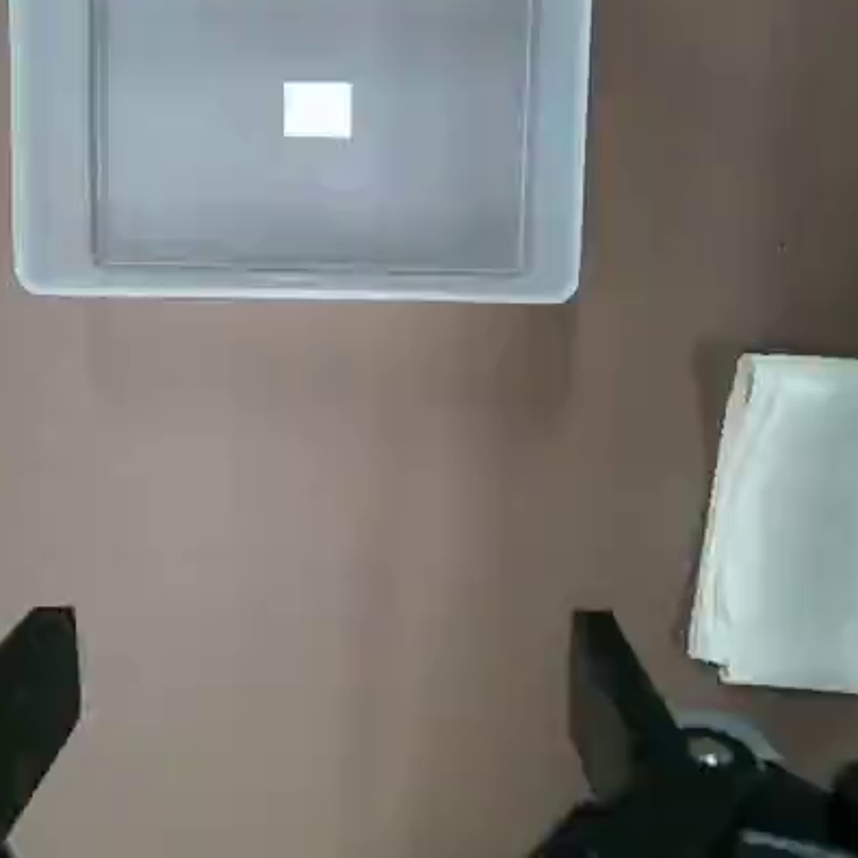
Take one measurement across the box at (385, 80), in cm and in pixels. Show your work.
Physical size ≈ 32.7 cm
Edges: (14, 73), (586, 85)
Apparent size = sqrt((586 - 14)^2 + (85 - 73)^2) = 572 px
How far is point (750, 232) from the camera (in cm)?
57.5
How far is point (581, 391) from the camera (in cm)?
58.7
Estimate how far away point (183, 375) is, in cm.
58.6
